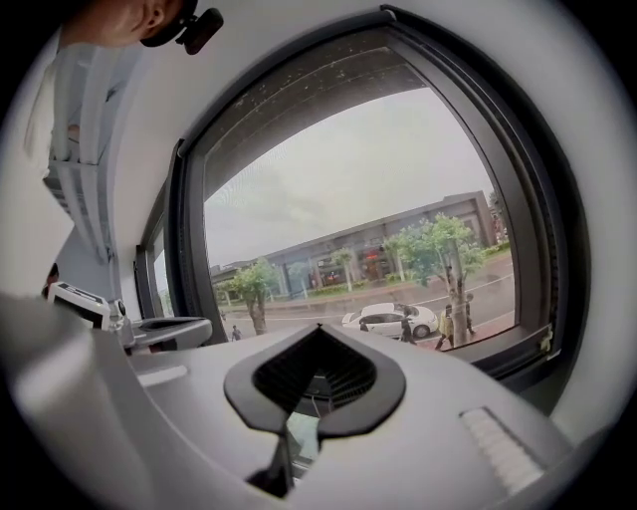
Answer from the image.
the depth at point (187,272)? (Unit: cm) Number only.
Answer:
36
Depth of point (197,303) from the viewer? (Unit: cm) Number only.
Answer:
36
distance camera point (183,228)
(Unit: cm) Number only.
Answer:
37
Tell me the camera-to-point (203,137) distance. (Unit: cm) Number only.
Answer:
36
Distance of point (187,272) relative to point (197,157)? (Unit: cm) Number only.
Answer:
41
